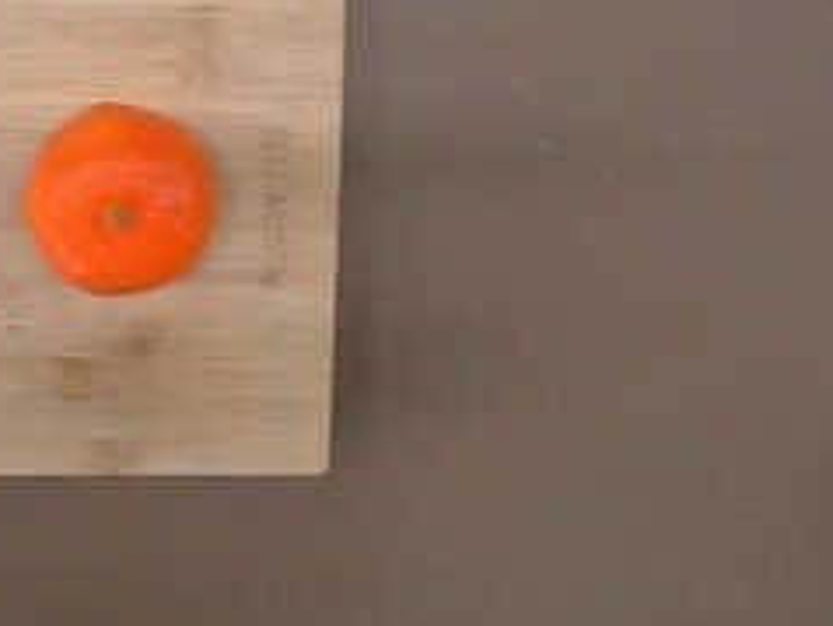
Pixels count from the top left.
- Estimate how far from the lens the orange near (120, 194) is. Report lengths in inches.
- approximately 19.7 in
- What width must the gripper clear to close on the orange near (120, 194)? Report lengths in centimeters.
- approximately 7.3 cm
